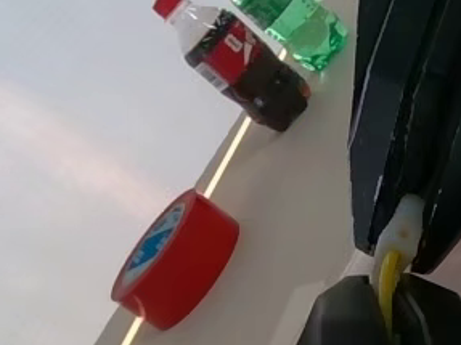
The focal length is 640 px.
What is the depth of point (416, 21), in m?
0.096
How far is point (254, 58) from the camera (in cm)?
58.4
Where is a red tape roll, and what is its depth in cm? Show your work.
Location: (180, 257)
Edge pixels: (139, 315), (215, 206)
Size in the image = √((215 - 139)² + (315 - 206)²) = 133 px
Actual size ≈ 10.3 cm
Distance = focal length × actual size / size in the image = 640 × 10.3 / 133 = 49.6 cm
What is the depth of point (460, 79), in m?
0.094
